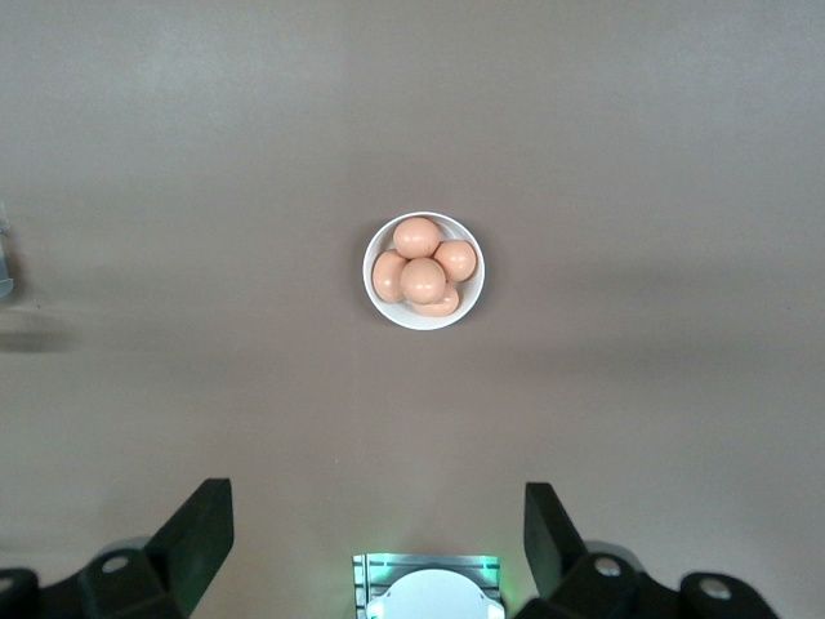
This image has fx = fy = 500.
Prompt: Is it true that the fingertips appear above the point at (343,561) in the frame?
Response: Yep

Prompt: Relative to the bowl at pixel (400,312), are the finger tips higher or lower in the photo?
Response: Lower

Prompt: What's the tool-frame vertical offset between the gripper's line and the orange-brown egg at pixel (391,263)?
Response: 6.8cm up

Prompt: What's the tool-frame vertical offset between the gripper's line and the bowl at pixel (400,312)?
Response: 1.8cm up

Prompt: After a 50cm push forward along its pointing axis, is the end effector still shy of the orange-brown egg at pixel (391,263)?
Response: Nope

